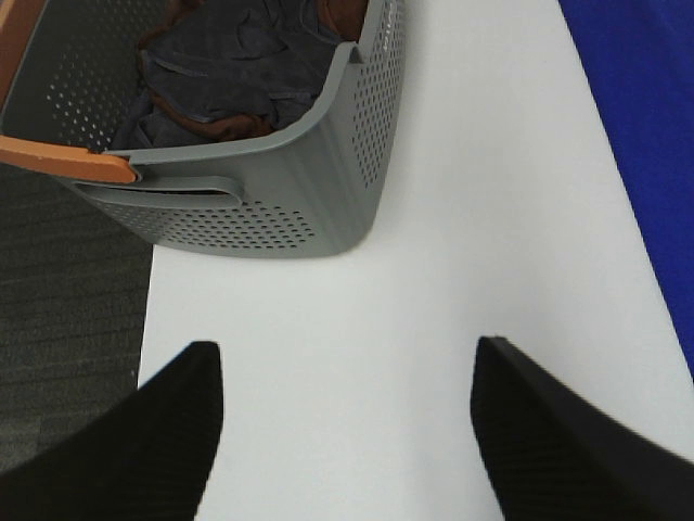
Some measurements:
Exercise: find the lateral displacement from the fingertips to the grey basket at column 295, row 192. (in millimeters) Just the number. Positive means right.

-29

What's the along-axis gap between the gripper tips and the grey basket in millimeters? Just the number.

235

